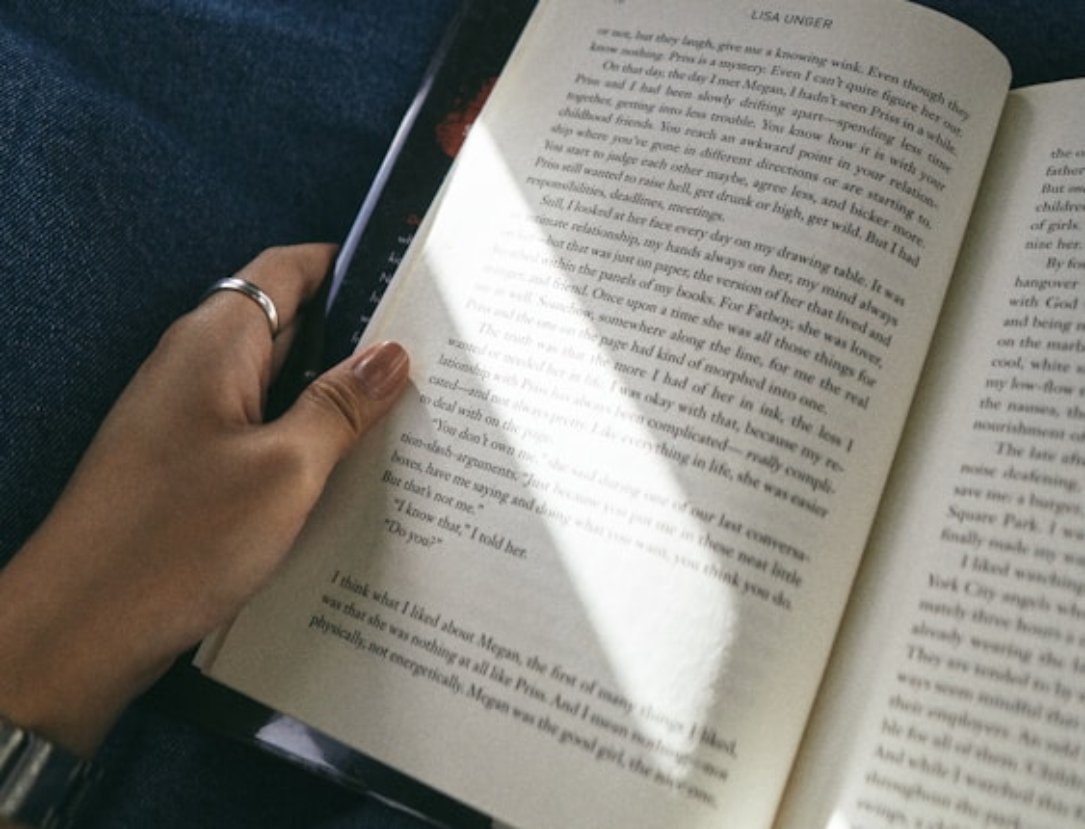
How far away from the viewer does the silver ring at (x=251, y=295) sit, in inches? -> Around 14.7 inches.
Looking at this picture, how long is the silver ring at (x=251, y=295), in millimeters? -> Around 18 millimeters.
